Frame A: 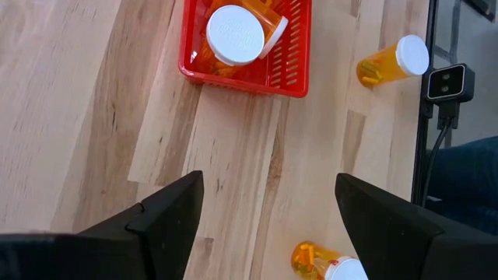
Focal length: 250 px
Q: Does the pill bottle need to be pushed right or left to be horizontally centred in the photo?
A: left
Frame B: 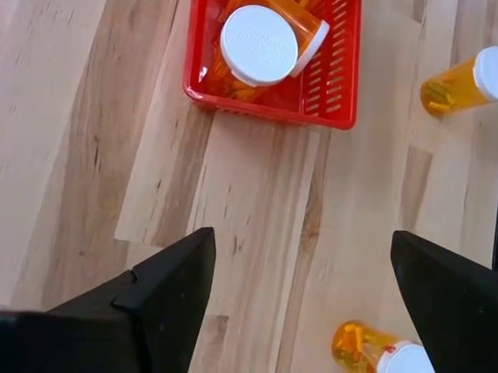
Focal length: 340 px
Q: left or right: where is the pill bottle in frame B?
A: right
